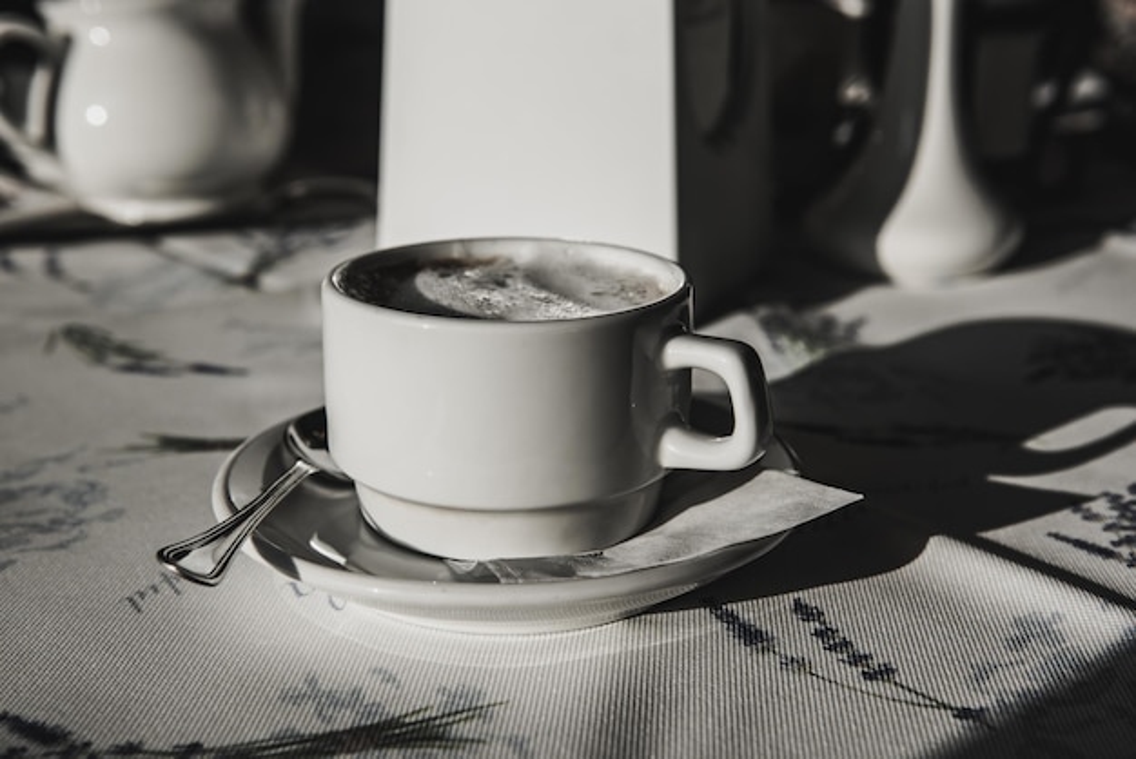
From the coffee foam at (505, 289) to the white saucer at (430, 576) it is 80 millimeters.
The coffee foam is at a depth of 483 millimeters.
Looking through the camera, the cup handle at (741, 400) is about 446 millimeters away.
The cup rim at (472, 244) sits 510 millimeters from the camera.
